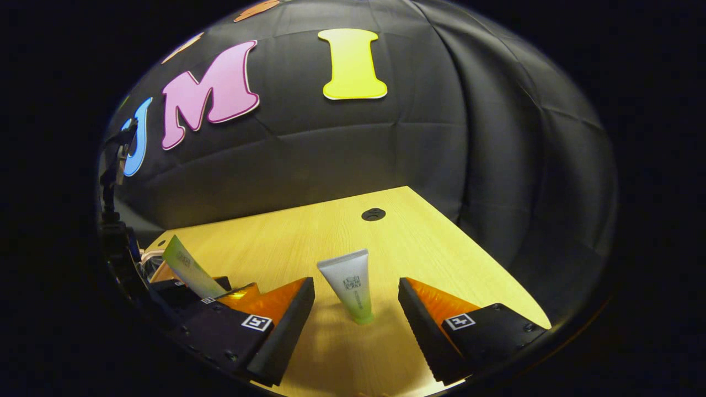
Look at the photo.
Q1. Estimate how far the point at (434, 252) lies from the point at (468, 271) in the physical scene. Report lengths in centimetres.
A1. 6.6

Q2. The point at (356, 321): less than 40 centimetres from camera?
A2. Yes

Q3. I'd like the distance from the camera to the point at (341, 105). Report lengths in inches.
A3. 14.5

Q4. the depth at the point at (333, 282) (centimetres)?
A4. 11.3

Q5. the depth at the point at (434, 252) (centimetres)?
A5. 24.6

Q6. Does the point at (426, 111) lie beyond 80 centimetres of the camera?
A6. No

